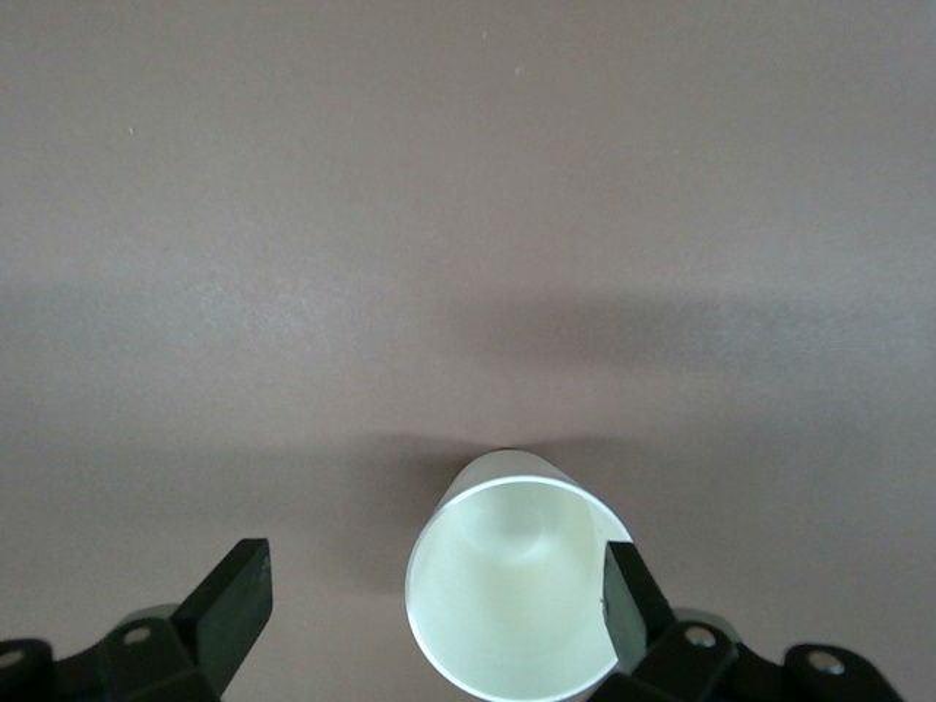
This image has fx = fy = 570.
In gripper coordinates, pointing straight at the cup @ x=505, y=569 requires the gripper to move down.
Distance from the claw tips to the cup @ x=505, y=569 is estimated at 10.6 cm.
